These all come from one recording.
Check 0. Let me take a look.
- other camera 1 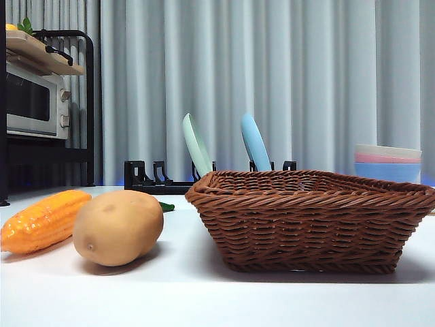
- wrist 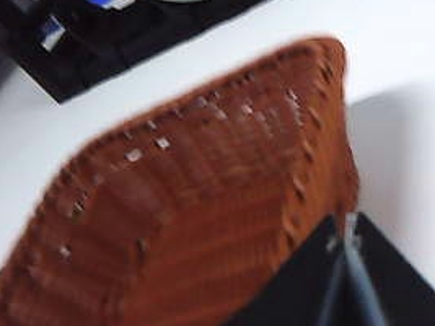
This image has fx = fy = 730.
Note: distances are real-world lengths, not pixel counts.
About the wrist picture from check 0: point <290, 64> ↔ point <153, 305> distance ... 6 inches
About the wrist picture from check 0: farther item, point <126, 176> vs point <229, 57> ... point <229, 57>
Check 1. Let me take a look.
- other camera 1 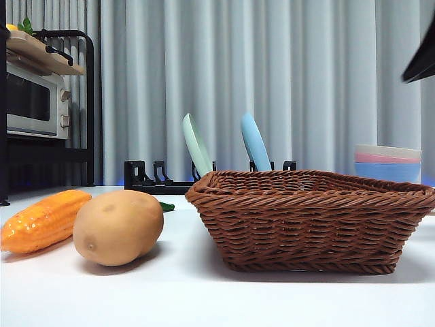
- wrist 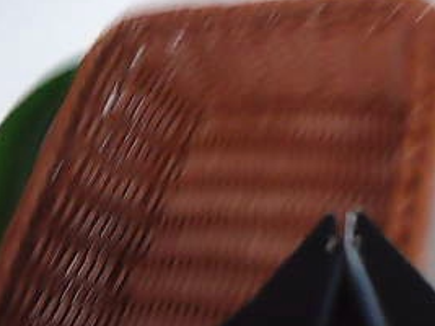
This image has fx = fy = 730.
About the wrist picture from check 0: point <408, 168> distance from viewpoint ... 14 inches
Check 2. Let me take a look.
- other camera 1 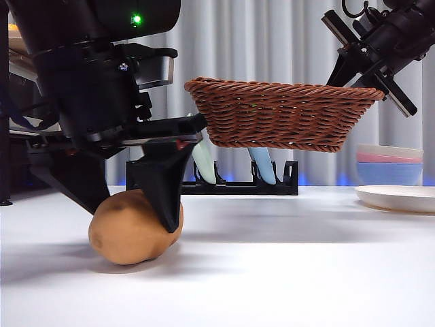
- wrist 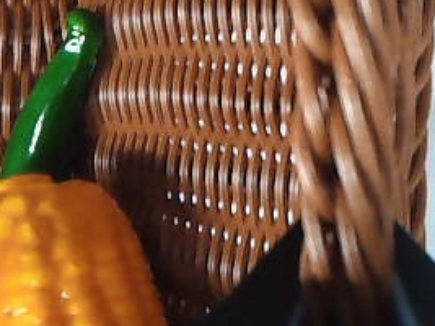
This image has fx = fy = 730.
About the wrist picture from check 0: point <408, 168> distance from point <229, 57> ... 10 inches
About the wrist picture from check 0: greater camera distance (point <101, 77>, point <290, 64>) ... point <101, 77>
